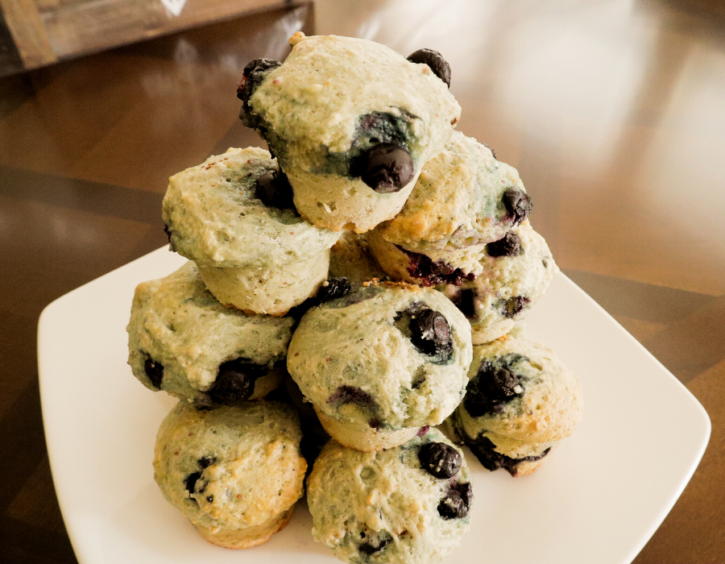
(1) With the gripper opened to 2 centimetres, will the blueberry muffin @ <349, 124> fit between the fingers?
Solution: No
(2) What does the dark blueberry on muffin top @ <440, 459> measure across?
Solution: About 1.2 centimetres
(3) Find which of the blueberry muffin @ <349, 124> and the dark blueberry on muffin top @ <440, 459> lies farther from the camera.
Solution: The dark blueberry on muffin top
